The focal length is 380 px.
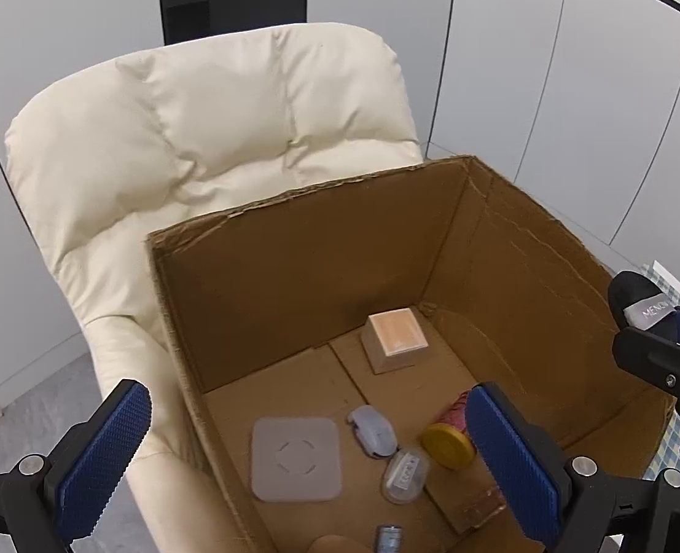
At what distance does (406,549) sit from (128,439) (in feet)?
0.988

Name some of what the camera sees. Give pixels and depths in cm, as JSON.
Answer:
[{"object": "open cardboard box", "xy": [309, 261], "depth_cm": 30.5}]

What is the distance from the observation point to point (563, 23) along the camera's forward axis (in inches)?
34.93

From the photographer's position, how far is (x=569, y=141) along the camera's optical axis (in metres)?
1.122

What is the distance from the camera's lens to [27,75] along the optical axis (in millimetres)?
396

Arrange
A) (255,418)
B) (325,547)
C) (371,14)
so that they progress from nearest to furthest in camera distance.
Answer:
(325,547) < (255,418) < (371,14)

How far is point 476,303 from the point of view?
396mm

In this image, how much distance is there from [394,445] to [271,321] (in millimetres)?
169

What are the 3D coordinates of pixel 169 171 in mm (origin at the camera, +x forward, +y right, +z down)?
(368, -183, -115)

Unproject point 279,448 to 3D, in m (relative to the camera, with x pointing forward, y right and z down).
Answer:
(0.307, -0.051, 0.152)

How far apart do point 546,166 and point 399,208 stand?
1.241 meters

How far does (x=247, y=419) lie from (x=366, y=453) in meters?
0.121

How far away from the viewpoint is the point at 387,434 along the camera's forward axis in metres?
0.343

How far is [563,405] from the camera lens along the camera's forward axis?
31.0 cm

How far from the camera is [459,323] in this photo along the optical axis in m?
0.426

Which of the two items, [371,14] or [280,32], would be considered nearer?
[280,32]

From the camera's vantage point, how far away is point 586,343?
27.7 centimetres

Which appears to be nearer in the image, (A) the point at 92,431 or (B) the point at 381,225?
(A) the point at 92,431
